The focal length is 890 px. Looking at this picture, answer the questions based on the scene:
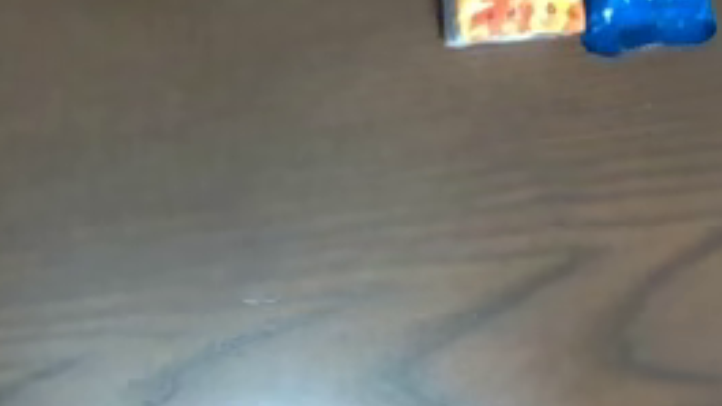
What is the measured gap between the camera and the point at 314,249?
364 millimetres

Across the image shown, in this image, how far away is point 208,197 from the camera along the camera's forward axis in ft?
1.160

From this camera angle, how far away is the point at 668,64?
1.295 feet

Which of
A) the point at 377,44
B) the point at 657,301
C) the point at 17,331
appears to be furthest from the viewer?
the point at 657,301

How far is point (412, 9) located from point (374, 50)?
0.024 m

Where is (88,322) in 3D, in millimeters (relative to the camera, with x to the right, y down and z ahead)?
(-109, 47, 346)

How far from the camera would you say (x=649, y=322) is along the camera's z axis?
15.68 inches

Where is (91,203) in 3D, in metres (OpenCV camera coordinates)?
(-0.107, 0.000, 0.344)

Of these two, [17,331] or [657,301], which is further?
[657,301]

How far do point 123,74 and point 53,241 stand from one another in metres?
0.071

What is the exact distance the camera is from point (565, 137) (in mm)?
386

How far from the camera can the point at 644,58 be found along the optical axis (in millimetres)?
392

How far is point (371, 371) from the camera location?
372mm

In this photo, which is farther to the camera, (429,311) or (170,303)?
(429,311)

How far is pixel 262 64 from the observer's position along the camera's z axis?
0.356 meters

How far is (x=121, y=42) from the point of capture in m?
0.343

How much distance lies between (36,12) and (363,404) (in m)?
0.206

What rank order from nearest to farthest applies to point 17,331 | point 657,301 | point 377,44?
point 17,331
point 377,44
point 657,301

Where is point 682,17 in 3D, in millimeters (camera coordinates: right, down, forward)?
(126, -73, 357)

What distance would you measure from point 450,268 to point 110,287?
0.461ft

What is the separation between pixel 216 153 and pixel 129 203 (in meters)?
0.040

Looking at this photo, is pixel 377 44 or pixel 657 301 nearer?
pixel 377 44
